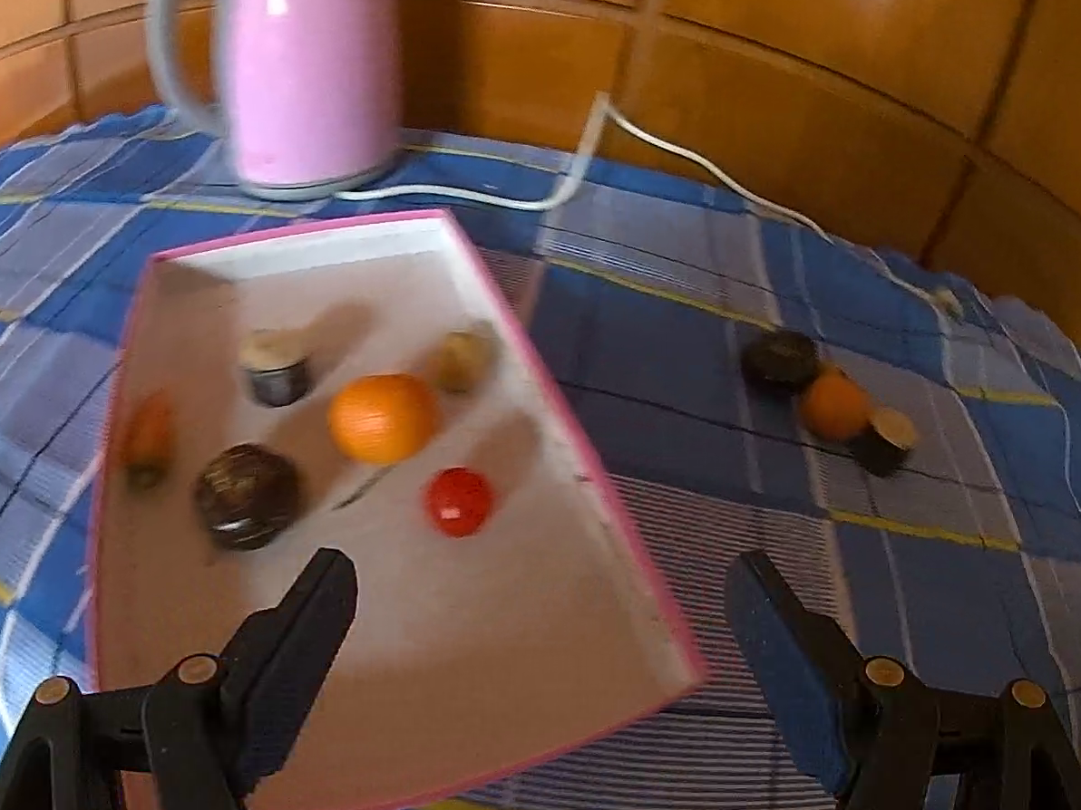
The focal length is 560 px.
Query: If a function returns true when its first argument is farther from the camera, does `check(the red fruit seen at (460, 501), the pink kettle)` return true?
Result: no
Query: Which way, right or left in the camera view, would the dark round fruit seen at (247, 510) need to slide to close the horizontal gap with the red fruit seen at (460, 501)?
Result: right
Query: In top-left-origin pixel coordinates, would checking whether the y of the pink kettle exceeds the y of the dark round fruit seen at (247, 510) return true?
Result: no
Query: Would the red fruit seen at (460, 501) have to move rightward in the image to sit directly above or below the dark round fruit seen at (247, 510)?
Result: no
